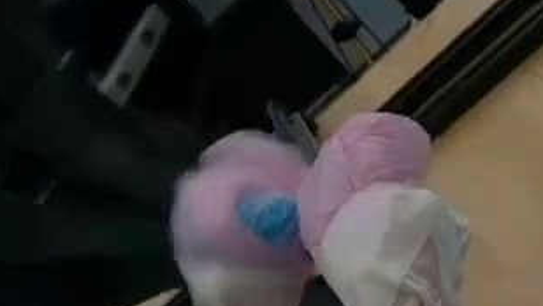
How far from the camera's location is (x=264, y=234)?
0.374ft

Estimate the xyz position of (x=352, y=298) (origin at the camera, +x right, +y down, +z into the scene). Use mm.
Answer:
(12, 22, 86)

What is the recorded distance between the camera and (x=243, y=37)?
0.927m

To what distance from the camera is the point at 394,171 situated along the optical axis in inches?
3.99

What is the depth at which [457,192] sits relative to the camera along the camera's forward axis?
0.459 meters

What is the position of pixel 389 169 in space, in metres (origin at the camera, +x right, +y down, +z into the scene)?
(0.021, 0.003, 0.101)

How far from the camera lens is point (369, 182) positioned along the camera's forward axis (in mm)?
100

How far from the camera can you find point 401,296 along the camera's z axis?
3.26 inches

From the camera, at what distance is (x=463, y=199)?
45.0 cm

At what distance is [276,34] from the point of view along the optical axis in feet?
3.081

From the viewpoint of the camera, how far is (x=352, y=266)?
88mm
